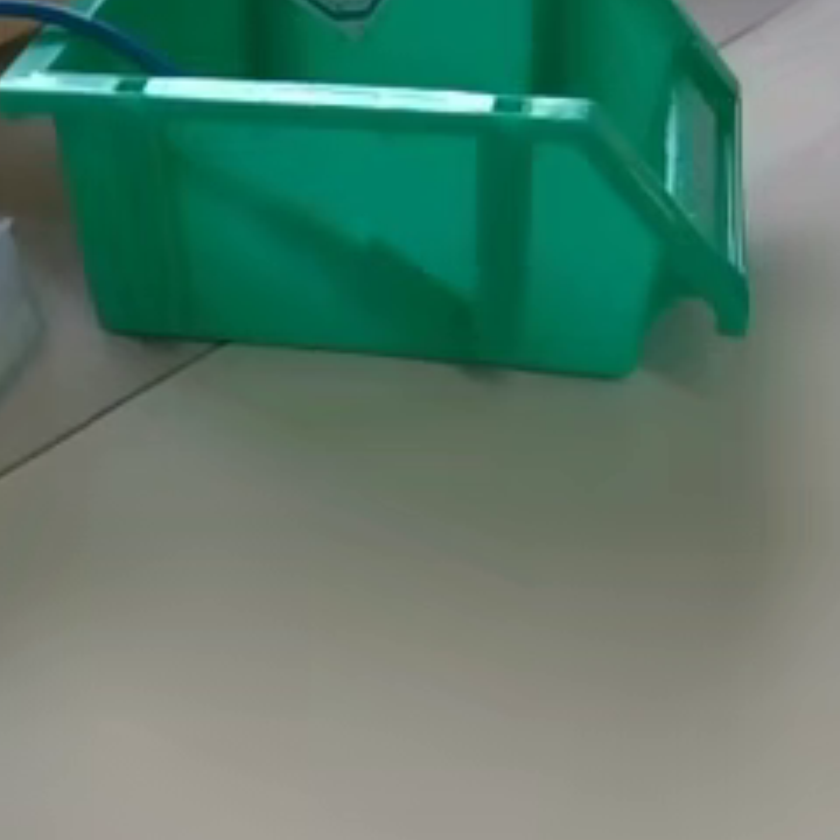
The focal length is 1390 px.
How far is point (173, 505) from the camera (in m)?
0.310
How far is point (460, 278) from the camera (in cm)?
32.7
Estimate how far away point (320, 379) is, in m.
0.342
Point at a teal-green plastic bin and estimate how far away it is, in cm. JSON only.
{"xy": [442, 138], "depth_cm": 30.4}
